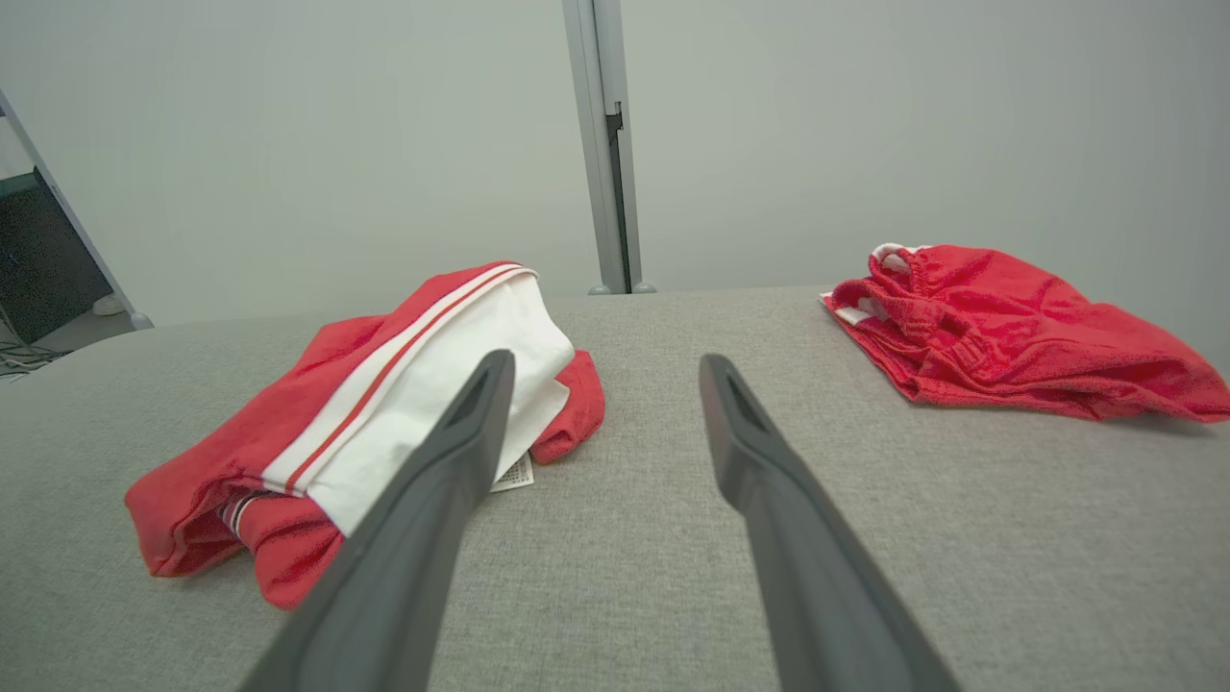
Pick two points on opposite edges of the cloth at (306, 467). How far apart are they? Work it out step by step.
Physical size ≈ 20.1 cm
Edges: (145, 559), (555, 327)
Size in the image = √((555 − 145)² + (559 − 327)²) = 471 px
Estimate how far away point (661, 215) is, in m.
0.66
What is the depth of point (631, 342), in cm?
33.7
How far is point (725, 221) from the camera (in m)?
0.65
